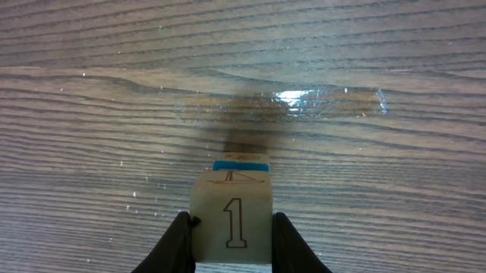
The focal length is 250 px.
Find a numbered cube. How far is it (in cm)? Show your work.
Location: (231, 200)
Opposite edges: (198, 216), (271, 216)
Apparent size = 271 - 198 = 73 px
Real size ≈ 2.6 cm
Distance from the camera = focal length * real size / apparent size = 250 * 2.6 / 73 = 8.9 cm
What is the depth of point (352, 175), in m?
0.153
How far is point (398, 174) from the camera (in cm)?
15.0
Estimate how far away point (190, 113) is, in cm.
15.9
